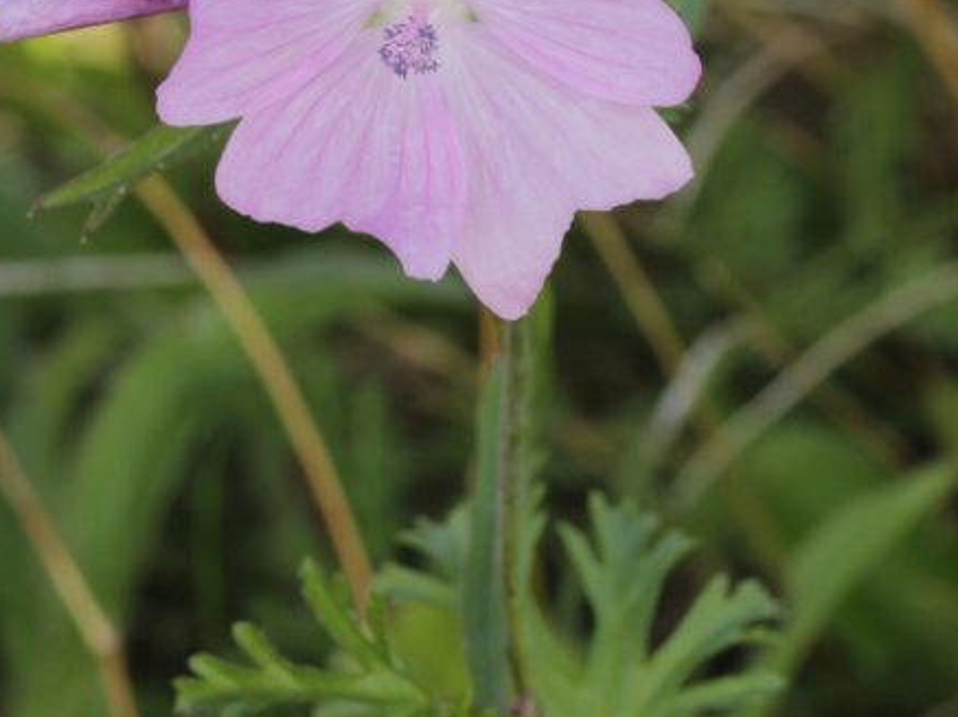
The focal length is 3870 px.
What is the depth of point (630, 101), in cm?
33.9
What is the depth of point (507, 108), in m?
0.345
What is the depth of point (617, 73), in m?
0.339
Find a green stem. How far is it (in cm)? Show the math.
Location: (516, 496)
Edges: (516, 323), (516, 707)
Size in the image = 707 - 323 = 384 px
Real size ≈ 3.7 cm
Distance = focal length * real size / size in the image = 3870 * 3.7 / 384 = 37.3 cm
